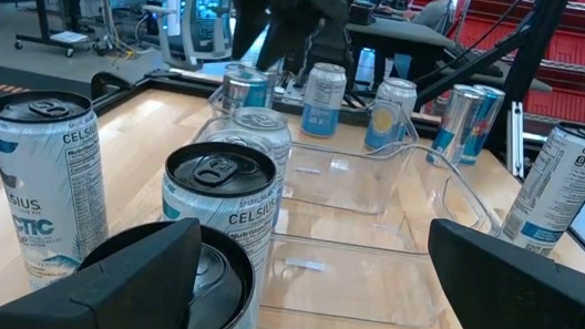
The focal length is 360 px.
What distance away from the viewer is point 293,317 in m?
0.304

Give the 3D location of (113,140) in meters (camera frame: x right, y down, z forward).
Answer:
(-0.273, -0.037, 0.545)

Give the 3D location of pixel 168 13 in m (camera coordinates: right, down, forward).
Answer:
(-1.118, -1.363, 3.253)

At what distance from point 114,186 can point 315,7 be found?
1.026 ft

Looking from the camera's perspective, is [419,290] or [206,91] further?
[206,91]

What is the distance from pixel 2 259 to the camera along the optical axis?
0.309m

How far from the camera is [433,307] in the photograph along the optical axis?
1.117ft

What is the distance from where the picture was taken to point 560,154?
1.219ft

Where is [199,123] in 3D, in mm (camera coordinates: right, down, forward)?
(-169, -75, 657)

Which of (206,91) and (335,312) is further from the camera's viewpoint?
(206,91)

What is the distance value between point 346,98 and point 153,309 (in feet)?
2.608

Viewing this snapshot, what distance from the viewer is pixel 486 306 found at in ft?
0.269

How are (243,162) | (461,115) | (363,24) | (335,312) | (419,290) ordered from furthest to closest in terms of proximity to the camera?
1. (363,24)
2. (461,115)
3. (419,290)
4. (335,312)
5. (243,162)

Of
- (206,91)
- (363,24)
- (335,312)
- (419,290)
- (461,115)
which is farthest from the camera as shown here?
(363,24)

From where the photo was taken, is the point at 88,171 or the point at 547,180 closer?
the point at 88,171

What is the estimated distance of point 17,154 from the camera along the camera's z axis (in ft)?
0.714

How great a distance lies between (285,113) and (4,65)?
379.3cm

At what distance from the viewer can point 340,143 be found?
66.9cm

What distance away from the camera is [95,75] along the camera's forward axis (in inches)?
28.08

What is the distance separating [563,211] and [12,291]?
52.9cm

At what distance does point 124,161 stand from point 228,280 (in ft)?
1.445

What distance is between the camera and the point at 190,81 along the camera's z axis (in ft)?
2.677
